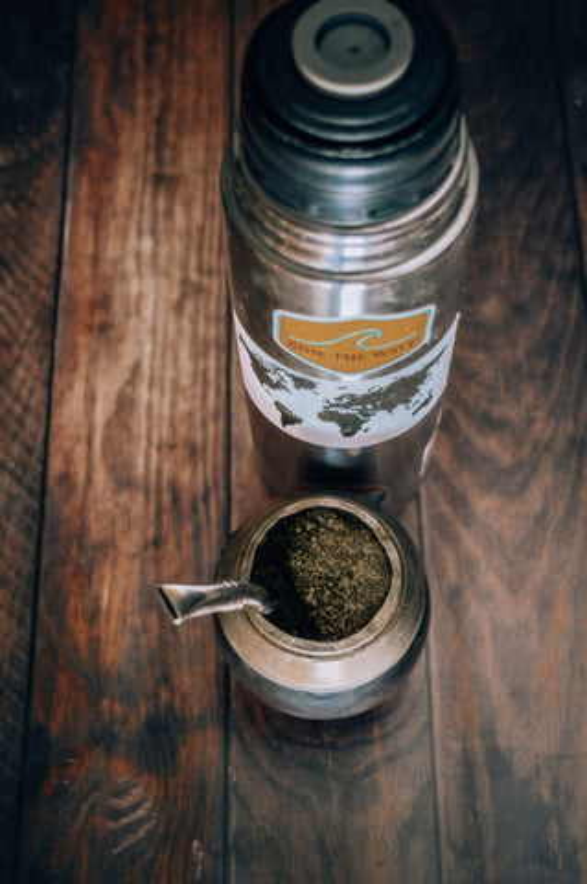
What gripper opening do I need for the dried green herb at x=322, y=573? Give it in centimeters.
5.8 cm

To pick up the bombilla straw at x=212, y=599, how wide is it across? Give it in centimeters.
1.1 cm

